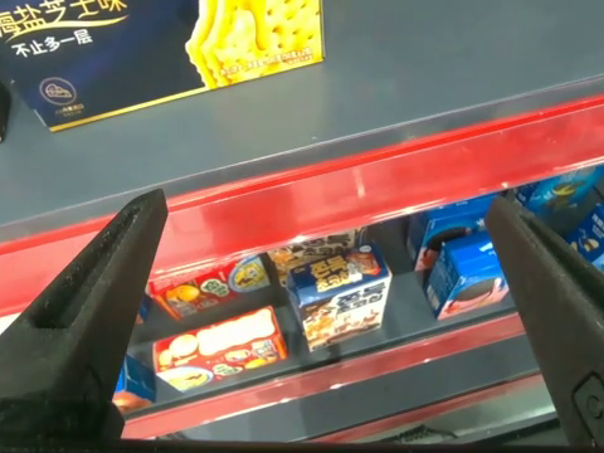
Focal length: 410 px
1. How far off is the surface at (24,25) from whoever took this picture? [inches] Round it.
Depth: 7 inches.
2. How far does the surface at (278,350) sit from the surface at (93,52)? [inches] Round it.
roughly 16 inches
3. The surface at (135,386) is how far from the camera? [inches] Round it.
Maybe 19 inches.
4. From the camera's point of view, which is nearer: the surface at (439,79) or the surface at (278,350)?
That would be the surface at (439,79).
